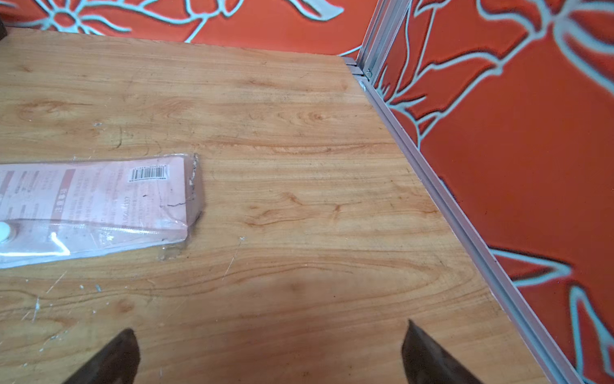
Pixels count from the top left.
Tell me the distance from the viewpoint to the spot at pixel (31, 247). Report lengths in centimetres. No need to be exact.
15 centimetres
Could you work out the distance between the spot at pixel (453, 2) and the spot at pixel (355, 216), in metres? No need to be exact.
0.29 metres
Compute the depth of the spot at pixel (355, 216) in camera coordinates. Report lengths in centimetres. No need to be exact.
24 centimetres
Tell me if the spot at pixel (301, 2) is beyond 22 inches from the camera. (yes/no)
no
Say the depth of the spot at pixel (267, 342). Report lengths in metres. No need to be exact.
0.16 metres
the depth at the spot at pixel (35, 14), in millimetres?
314 millimetres
